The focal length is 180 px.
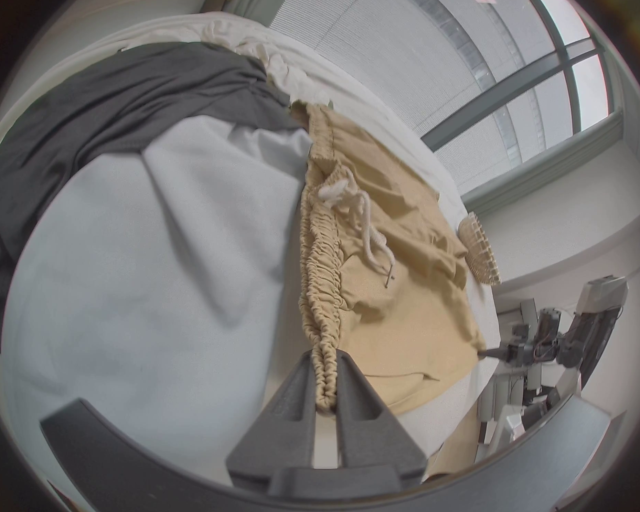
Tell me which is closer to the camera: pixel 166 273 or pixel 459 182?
pixel 166 273

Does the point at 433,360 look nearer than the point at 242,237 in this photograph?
No

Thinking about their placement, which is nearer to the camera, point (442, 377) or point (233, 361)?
point (233, 361)

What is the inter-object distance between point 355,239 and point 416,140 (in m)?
0.995

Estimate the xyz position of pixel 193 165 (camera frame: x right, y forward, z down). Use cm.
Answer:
(-7.6, 8.6, -5.5)

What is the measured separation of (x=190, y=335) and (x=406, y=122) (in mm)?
1568

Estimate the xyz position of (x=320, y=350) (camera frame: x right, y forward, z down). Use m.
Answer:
(0.000, 0.075, 0.043)

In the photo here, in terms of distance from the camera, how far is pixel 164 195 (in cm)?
7.3

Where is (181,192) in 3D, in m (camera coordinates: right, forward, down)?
(-0.076, 0.080, -0.035)

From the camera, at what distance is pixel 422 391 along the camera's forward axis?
0.514 feet

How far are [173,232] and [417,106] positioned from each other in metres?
1.527

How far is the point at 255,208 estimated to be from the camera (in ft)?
0.379

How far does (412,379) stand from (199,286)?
209 millimetres

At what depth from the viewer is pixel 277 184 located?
136 mm

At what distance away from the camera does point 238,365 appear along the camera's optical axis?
8.2 cm

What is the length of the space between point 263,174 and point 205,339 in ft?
0.382

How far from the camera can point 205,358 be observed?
0.072 metres

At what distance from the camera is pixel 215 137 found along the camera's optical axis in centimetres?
9.7

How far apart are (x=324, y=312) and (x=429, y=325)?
0.665ft

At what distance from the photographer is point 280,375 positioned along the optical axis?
0.103 m

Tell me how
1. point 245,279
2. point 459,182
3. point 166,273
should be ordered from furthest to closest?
point 459,182 → point 245,279 → point 166,273

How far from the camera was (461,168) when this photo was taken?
3.918 feet

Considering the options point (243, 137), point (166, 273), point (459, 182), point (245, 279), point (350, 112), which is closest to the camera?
point (166, 273)
